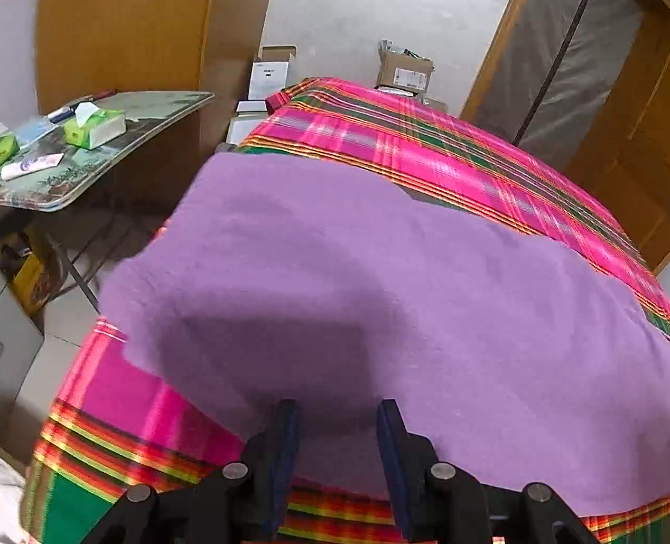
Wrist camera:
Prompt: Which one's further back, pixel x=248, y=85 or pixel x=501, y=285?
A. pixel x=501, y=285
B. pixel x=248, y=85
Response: B

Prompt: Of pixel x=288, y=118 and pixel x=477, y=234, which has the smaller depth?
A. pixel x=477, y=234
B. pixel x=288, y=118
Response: A

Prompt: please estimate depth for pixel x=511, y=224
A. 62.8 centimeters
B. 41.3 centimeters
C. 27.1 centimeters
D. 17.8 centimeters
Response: C

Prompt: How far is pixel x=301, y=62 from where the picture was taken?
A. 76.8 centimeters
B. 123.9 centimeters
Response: B

